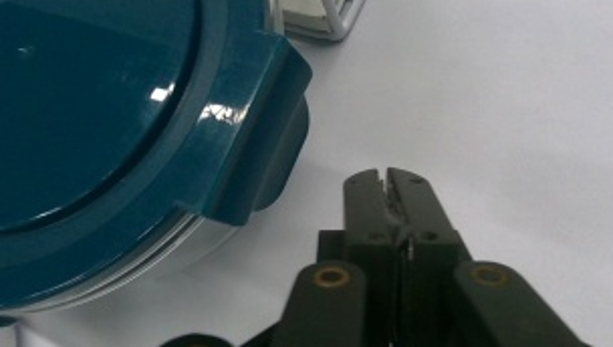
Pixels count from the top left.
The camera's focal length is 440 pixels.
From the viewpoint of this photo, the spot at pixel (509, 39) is 6.4 inches away.
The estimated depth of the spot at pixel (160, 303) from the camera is 7.0 inches.
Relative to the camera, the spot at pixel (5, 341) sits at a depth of 7.7 inches.
